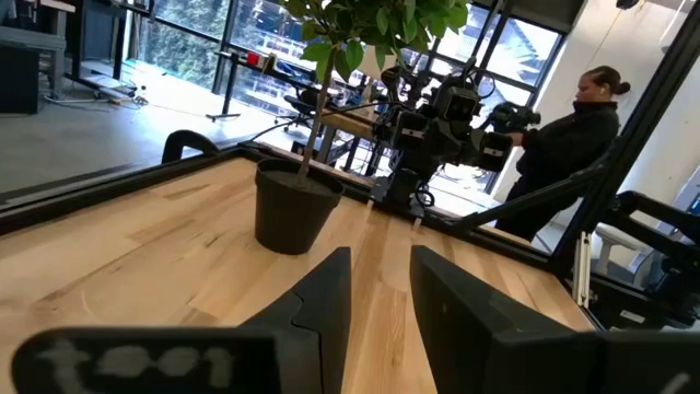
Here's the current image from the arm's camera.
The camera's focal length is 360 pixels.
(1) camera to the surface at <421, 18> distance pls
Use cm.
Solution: 37.1 centimeters.
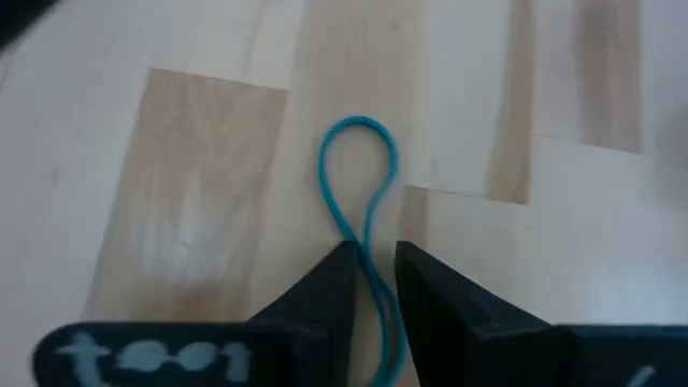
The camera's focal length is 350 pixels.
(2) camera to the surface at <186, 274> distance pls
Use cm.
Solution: 10.7 centimeters.
